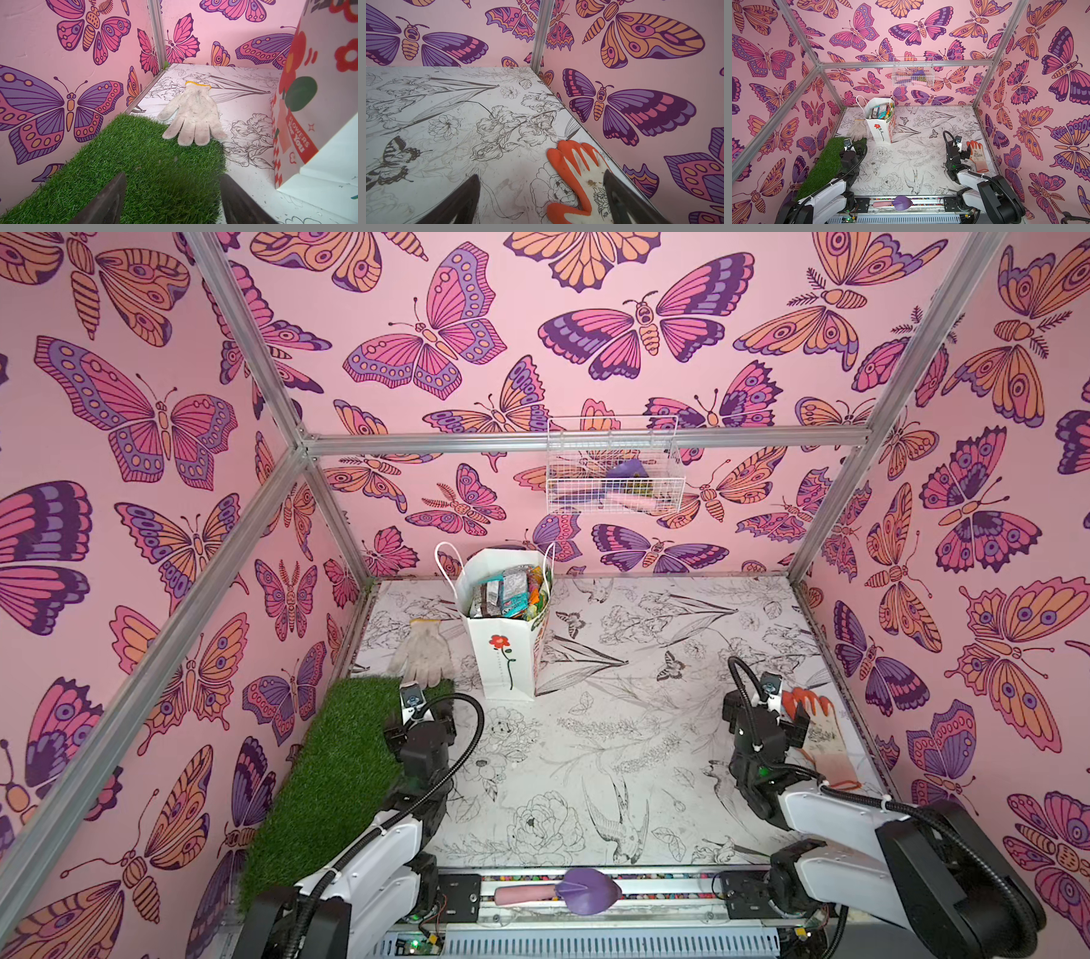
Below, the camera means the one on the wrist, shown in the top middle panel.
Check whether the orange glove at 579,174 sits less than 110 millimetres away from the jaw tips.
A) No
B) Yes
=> A
